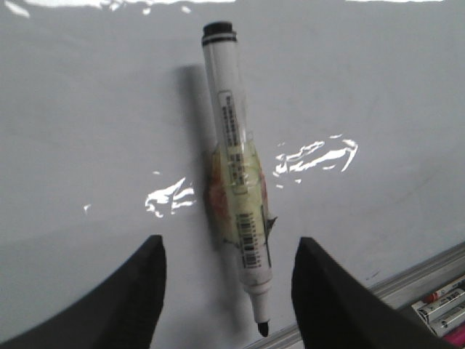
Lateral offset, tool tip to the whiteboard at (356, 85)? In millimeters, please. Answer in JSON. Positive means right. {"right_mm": 78}
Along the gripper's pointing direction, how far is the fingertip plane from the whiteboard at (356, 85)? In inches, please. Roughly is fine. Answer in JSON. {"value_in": 5}
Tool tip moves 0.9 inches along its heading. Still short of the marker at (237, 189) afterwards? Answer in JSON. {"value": true}
